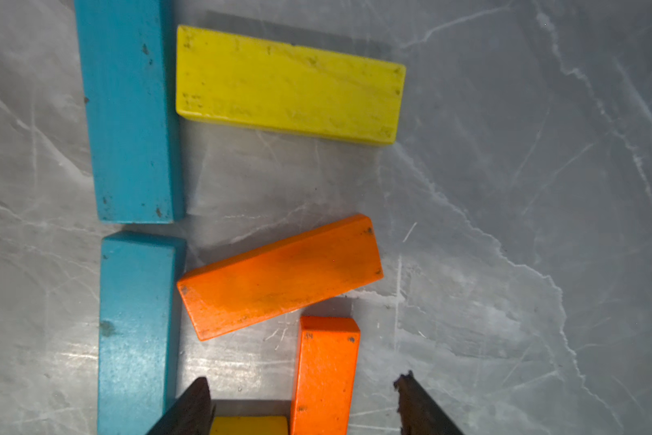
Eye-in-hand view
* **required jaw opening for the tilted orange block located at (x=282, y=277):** 3.1 centimeters
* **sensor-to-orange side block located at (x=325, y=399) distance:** 13.9 centimeters
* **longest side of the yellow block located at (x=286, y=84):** 9.0 centimeters
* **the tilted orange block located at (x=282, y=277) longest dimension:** 9.0 centimeters
